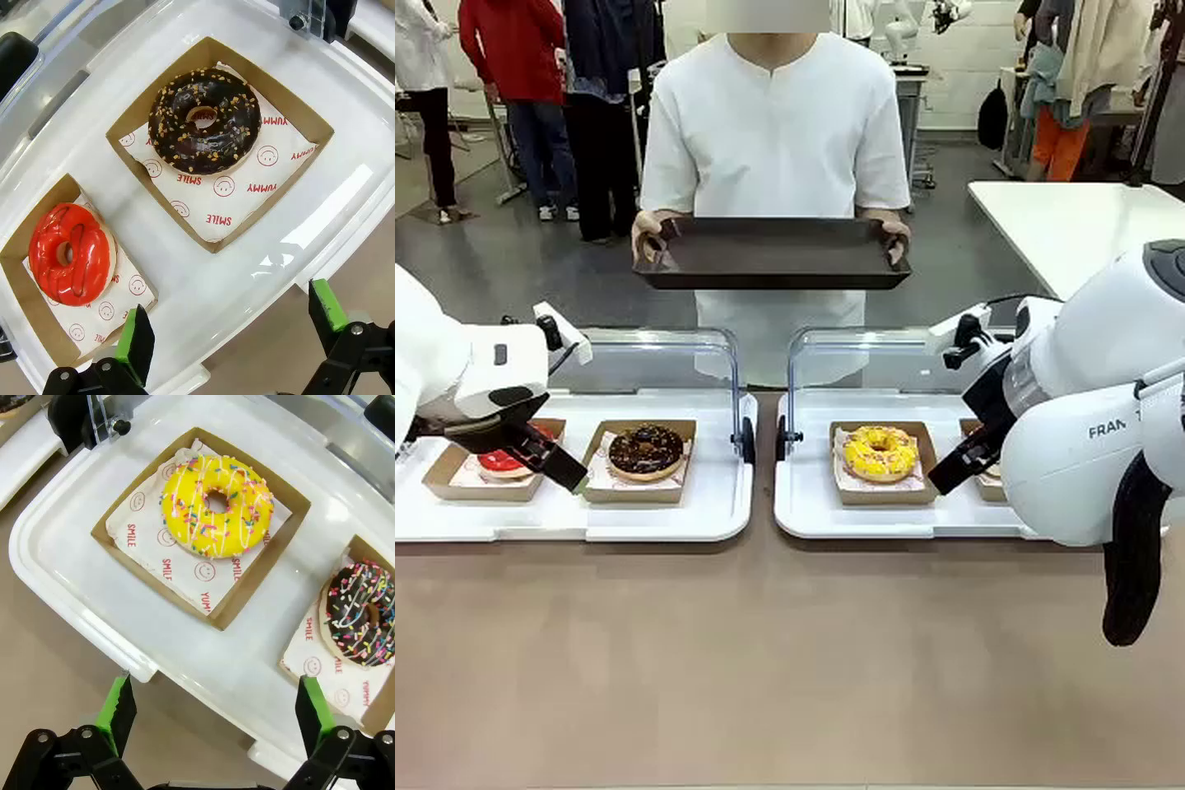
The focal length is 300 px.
**Question:** Checking: how far is the chocolate sprinkled donut located at (365, 613) from my camera right now?
Options: 490 millimetres | 224 millimetres
**Answer:** 224 millimetres

**Question:** What's the camera's distance to the yellow sprinkled donut located at (217, 505)?
Options: 1211 millimetres | 253 millimetres | 553 millimetres
**Answer:** 253 millimetres

**Question:** Range to point (301, 758)?
Options: 226 millimetres | 70 millimetres | 126 millimetres
**Answer:** 226 millimetres

**Question:** Report the depth value at point (145, 616).
Options: 591 millimetres | 924 millimetres | 378 millimetres | 241 millimetres
**Answer:** 241 millimetres

